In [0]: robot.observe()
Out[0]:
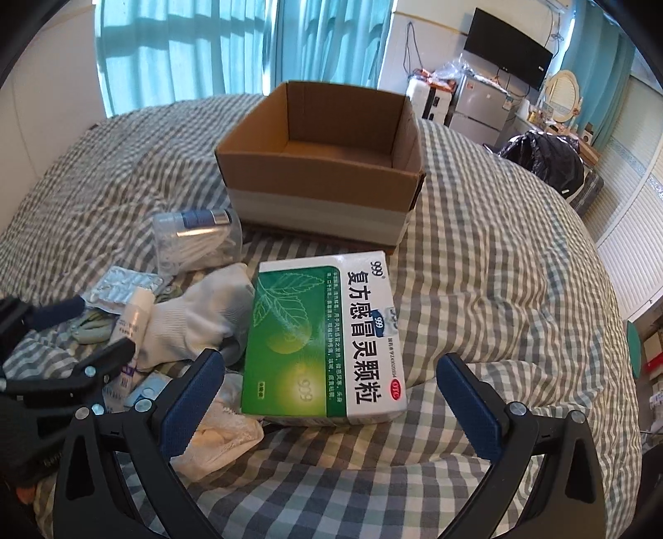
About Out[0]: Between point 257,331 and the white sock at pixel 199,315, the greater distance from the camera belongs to the white sock at pixel 199,315.
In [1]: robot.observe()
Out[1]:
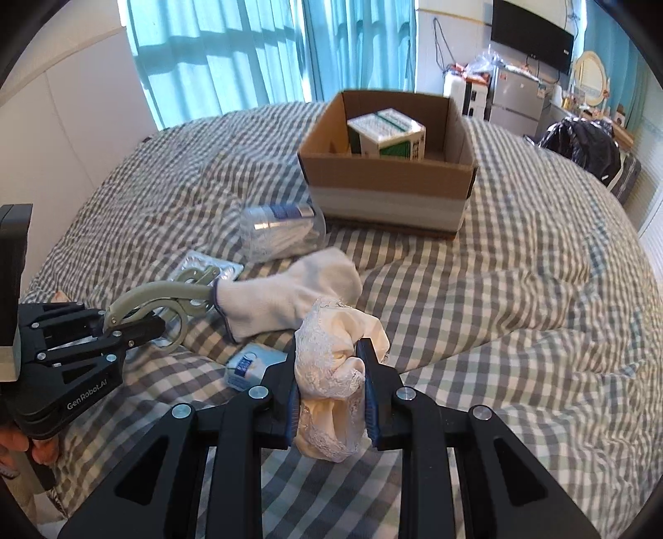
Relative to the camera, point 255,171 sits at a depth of 40.0 centimeters.
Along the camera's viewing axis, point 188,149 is 51.0 centimeters out.
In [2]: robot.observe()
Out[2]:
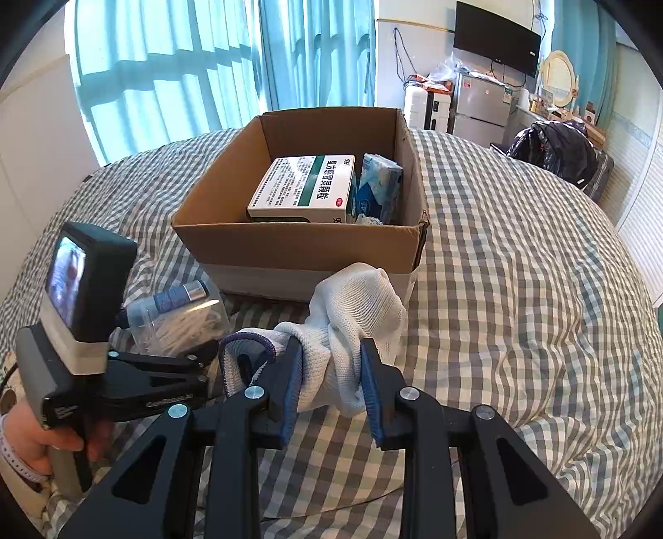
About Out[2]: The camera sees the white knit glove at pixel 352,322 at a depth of 11.6 centimeters.
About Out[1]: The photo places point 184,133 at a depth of 58.0 centimeters.
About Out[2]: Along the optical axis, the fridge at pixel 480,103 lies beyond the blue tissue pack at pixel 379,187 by 93.4 centimeters.
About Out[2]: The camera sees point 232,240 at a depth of 16.6 centimeters.
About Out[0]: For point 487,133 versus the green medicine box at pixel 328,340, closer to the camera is the green medicine box at pixel 328,340.
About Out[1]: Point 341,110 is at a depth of 35.8 centimeters.
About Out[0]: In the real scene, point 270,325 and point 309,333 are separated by 2.1 centimeters, point to point.
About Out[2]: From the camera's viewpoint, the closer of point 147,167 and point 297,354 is point 297,354.
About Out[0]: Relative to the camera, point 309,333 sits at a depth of 12.0 centimeters.
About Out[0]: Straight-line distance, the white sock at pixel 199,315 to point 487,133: 201.0 centimeters.
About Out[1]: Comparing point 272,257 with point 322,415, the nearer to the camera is point 322,415.
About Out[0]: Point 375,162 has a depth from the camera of 36.2 centimeters.
